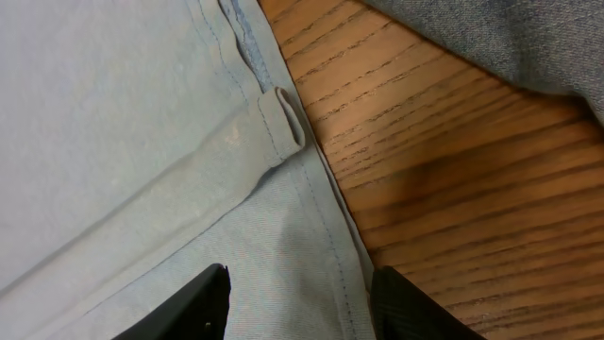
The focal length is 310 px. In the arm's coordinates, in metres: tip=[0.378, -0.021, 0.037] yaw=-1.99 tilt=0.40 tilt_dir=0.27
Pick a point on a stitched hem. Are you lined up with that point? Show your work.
Stitched hem: pixel (325, 235)
Where the gripper would land: (324, 234)
Error right in the image ~ 0.000 m
Error up in the image ~ 0.000 m
Image right, in the arm's axes = (cos(yaw), sin(yaw)) = (cos(-1.99), sin(-1.99)) = (-0.407, -0.913)
Image up, in the arm's axes = (-sin(yaw), cos(yaw)) = (0.913, -0.407)
Move = error right * image right + error up * image up = 0.000 * (-0.407, -0.913) + 0.000 * (0.913, -0.407) = (0.000, 0.000) m
New position = tip + move = (0.378, -0.021) + (0.000, 0.000) = (0.378, -0.021) m
Distance to move = sqrt(0.000**2 + 0.000**2) = 0.000 m
Lined up (within 0.02 m)? 0.000 < 0.02, so yes
